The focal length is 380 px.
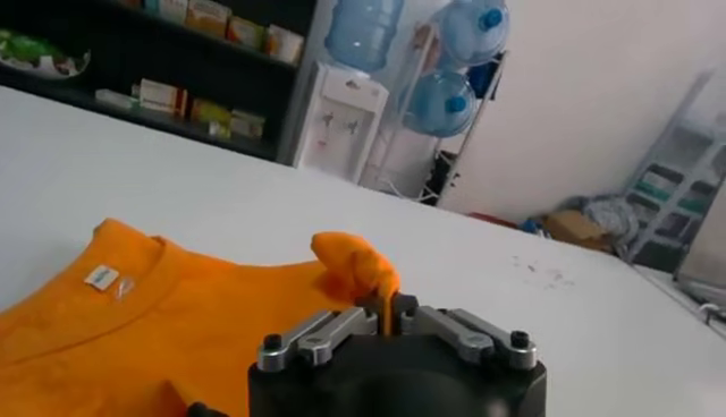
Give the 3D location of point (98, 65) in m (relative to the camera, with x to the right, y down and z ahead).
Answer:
(-1.128, -0.635, 1.576)

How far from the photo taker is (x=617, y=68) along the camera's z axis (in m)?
1.94

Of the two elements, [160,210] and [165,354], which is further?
[160,210]

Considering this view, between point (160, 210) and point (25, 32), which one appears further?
point (25, 32)

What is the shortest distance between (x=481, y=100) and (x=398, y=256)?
4.502 ft

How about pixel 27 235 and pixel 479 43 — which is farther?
pixel 479 43

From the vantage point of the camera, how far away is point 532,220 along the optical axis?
7.306 ft

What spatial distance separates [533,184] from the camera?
222.2 centimetres

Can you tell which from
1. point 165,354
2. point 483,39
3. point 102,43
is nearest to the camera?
point 165,354

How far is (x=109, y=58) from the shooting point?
157.1cm

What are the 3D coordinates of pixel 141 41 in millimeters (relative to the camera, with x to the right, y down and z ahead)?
(-933, -727, 1558)

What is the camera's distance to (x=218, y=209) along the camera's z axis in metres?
0.43

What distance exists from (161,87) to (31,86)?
423 mm

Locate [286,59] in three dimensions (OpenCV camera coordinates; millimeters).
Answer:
(-303, -610, 1468)

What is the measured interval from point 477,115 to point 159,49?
138.8 centimetres

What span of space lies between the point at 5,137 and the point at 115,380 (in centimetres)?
36.2

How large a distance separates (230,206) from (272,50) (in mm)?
1245

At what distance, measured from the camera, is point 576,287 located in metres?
0.59

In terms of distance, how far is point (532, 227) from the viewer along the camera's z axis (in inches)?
83.36

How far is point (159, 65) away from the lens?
1606mm

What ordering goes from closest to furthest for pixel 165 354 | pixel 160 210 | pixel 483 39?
pixel 165 354 → pixel 160 210 → pixel 483 39

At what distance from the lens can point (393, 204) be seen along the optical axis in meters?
0.62
